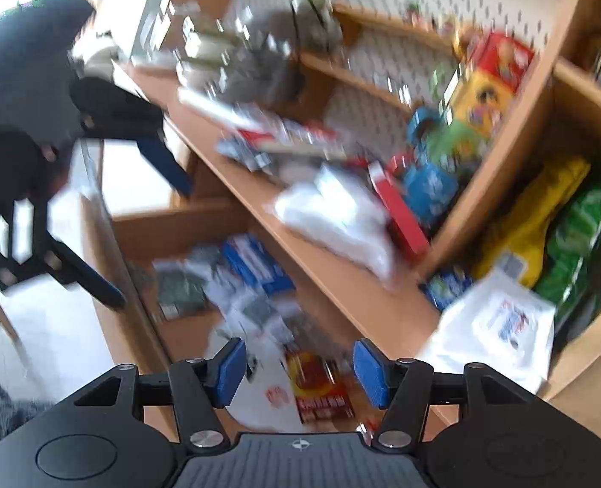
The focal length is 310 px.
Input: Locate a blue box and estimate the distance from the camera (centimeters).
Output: (255, 264), 52 cm
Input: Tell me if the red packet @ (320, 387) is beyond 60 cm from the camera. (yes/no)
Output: no
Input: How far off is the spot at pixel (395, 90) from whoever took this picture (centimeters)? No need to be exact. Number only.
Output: 43
